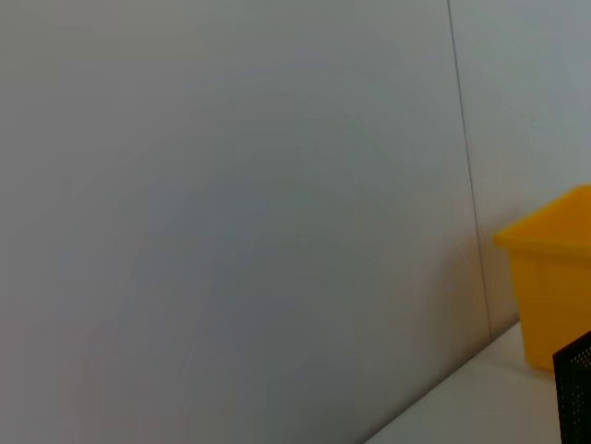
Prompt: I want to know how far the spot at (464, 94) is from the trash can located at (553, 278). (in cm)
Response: 16.9 cm

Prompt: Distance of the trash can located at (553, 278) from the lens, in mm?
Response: 418 mm

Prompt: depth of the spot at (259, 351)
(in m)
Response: 0.367 m

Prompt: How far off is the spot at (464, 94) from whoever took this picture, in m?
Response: 0.480 m

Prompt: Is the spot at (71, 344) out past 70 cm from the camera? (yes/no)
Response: no

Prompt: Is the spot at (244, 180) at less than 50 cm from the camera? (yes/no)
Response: yes

